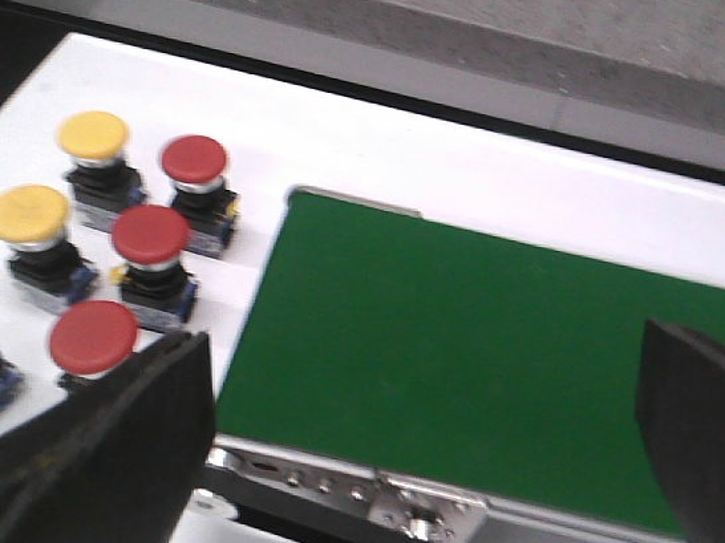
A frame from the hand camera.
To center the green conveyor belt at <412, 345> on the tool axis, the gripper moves 0.4 centimeters left and 10.3 centimeters down.
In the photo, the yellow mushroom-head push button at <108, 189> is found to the left of the gripper.
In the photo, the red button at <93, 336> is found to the left of the gripper.
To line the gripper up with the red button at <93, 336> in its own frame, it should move 14.8 centimeters left and 8.1 centimeters down.
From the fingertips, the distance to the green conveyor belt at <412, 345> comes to 21.8 centimeters.
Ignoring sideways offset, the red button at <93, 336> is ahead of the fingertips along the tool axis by 16.7 centimeters.
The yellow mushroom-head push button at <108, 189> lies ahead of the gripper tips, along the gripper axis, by 28.7 centimeters.
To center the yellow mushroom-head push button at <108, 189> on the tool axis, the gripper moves 18.8 centimeters left and 4.9 centimeters down.
